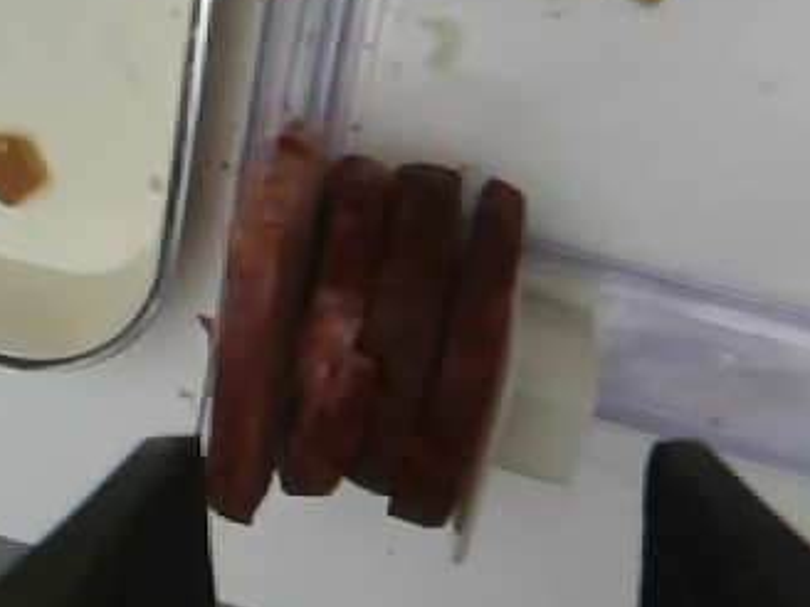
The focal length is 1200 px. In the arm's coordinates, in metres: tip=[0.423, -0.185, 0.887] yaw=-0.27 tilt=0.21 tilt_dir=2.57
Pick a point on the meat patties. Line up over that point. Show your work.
Meat patties: pixel (366, 363)
Spot straight below the gripper: (523, 261)
Offset right in the picture ≈ -0.022 m
Offset up in the picture ≈ -0.013 m
Picture right, in the arm's axes = (cos(yaw), sin(yaw)) = (cos(-0.27), sin(-0.27)) = (0.964, -0.267)
Picture up, in the arm's axes = (-sin(yaw), cos(yaw)) = (0.267, 0.964)
Move = offset right · picture right + offset up · picture up = -0.022 · (0.964, -0.267) + (-0.013) · (0.267, 0.964) = (-0.025, -0.007) m
New position = tip + move = (0.423, -0.185) + (-0.025, -0.007) = (0.398, -0.192) m
Length of the move = √((-0.025)² + (-0.007)²) = 0.026 m
Lined up to begin with (within 0.02 m)? 0.026 ≥ 0.02, so no
